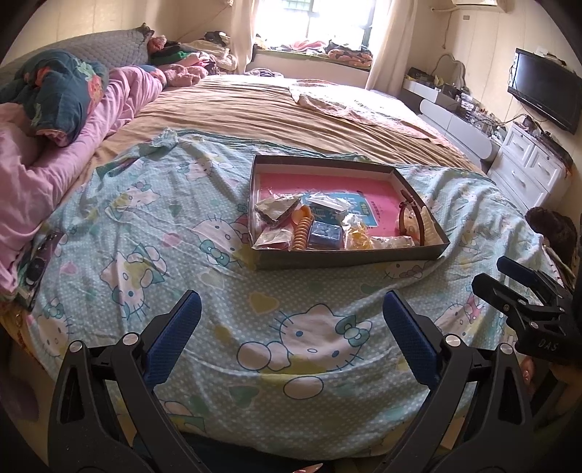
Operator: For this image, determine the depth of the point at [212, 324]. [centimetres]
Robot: The depth is 20.4 centimetres.
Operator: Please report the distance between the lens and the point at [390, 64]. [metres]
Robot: 1.991 metres, roughly.
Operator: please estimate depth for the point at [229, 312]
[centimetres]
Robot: The camera is 21.9 centimetres from the point at [229, 312].
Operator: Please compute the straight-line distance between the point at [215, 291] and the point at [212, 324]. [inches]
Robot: It's about 1.5 inches.
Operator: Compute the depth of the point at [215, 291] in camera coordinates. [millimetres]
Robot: That's 231 millimetres.
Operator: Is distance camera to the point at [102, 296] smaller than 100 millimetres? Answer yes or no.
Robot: no
